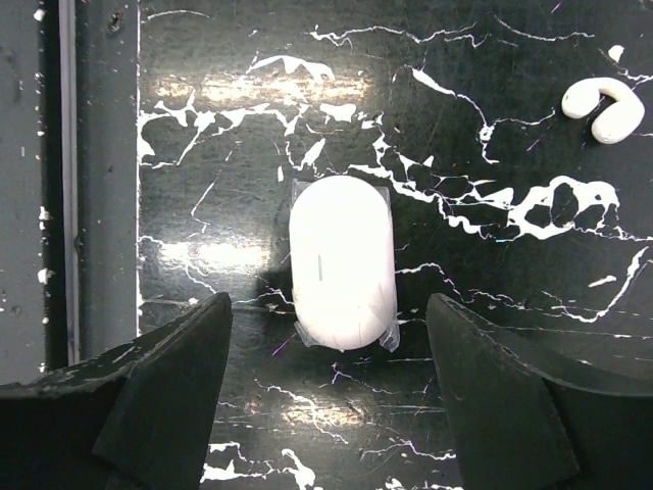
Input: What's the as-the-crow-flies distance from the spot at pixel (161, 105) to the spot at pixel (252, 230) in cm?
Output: 6.6 centimetres.
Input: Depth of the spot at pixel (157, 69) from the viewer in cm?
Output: 17.0 centimetres.
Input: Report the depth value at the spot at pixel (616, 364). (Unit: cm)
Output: 16.6 centimetres.
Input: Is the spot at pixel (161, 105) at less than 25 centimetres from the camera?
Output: Yep.
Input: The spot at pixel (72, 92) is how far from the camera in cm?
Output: 18.0 centimetres.
